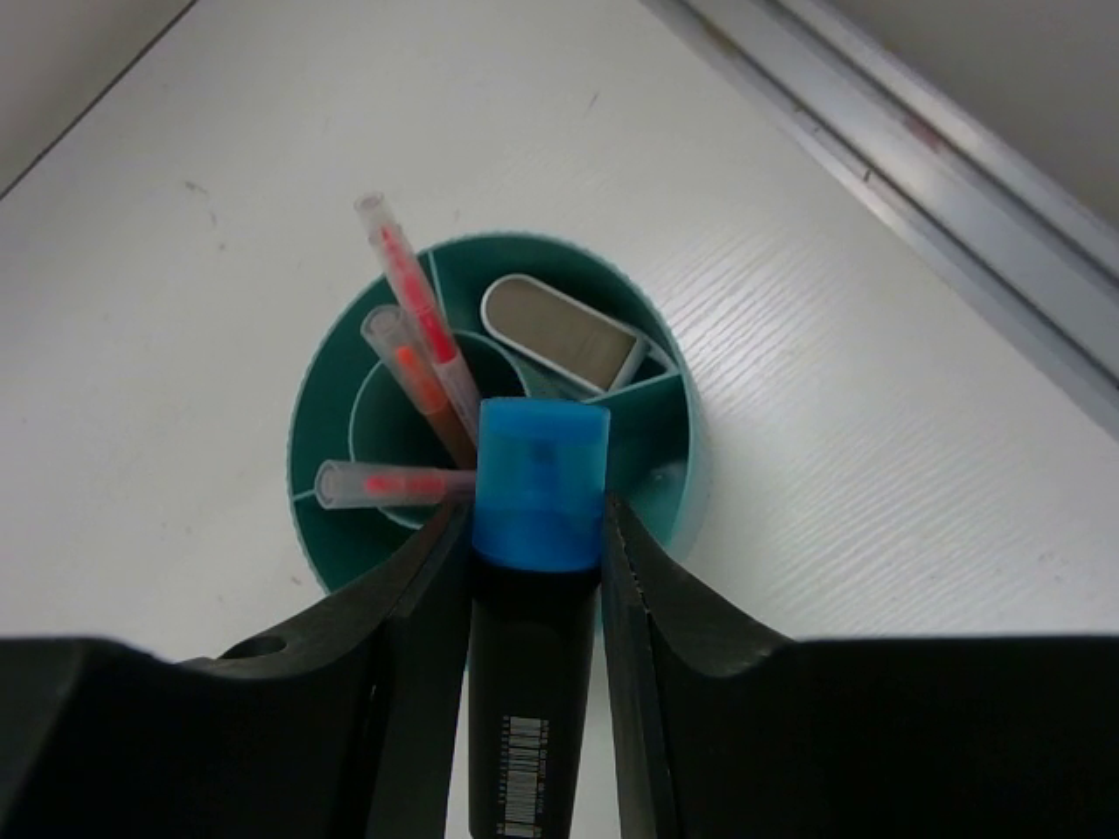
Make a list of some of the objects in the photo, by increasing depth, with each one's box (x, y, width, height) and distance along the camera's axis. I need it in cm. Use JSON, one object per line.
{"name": "clear pen with red grip", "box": [355, 194, 126, 252], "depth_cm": 18.6}
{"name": "clear pen with red grip", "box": [315, 460, 161, 50], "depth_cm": 19.4}
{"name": "green round pen holder", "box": [288, 234, 422, 357], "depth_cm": 27.1}

